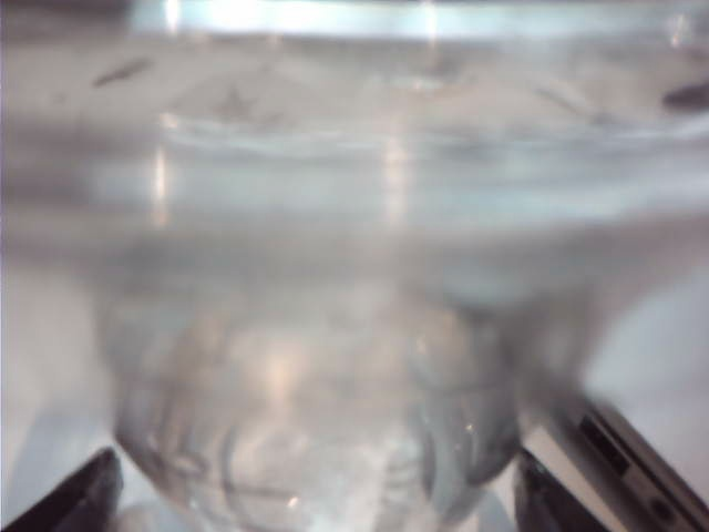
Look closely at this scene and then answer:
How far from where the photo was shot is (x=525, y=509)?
0.08 m

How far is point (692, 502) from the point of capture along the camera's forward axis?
99mm

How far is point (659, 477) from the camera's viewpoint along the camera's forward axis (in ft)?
0.34

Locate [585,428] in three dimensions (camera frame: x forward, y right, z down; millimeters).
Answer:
(118, 52, 38)

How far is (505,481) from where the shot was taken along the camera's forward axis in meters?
0.09

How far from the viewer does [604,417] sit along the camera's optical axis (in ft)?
0.37

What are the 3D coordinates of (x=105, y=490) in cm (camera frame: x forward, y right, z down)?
(8.3, -4.3, 3.7)

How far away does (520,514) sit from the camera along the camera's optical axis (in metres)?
0.08

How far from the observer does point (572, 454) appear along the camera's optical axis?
0.392ft

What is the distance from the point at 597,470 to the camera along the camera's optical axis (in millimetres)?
114

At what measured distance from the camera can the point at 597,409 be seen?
115 mm
